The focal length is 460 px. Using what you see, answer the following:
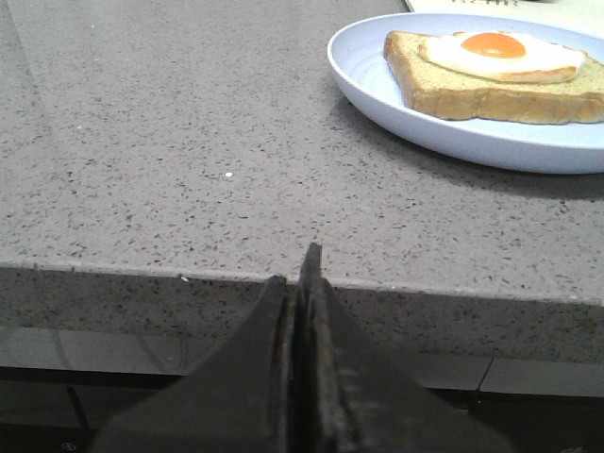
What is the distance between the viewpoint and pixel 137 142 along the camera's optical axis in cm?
25.8

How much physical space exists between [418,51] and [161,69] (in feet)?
0.61

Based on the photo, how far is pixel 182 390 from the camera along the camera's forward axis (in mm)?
67

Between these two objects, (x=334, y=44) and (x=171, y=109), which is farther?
(x=334, y=44)

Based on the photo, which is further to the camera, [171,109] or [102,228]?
[171,109]

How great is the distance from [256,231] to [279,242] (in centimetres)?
1.2

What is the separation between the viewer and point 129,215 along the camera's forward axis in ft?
0.67

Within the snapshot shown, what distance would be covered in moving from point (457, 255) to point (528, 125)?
134 mm

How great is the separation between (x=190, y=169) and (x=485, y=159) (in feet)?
0.48

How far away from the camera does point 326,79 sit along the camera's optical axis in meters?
0.35

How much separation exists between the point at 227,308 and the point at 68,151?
133mm

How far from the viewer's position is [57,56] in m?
0.36

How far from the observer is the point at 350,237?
20.0cm

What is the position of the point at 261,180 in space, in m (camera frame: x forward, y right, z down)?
(0.232, -0.021, -0.012)

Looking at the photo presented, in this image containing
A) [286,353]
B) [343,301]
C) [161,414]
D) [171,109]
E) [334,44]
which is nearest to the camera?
[161,414]

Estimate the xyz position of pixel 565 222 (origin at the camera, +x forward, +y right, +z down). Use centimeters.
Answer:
(21.6, 12.2, 0.8)

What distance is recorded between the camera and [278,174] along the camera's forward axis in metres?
0.24

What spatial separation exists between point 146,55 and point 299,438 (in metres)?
0.35

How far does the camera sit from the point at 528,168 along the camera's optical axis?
22.7 centimetres

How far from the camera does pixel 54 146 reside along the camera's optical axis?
0.25 metres

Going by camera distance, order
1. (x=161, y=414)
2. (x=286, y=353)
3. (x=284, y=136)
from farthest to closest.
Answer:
(x=284, y=136)
(x=286, y=353)
(x=161, y=414)

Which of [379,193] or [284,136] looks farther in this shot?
[284,136]

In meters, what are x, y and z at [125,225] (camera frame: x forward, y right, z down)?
(0.199, -0.076, 0.008)
